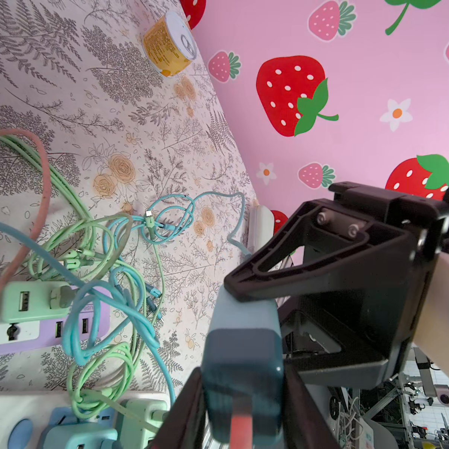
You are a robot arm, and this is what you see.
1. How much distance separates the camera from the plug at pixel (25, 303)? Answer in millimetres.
~175 mm
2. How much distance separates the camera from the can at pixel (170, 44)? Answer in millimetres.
~424 mm
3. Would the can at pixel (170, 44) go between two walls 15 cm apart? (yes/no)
yes
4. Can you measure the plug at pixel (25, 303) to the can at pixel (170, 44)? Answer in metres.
~0.427 m
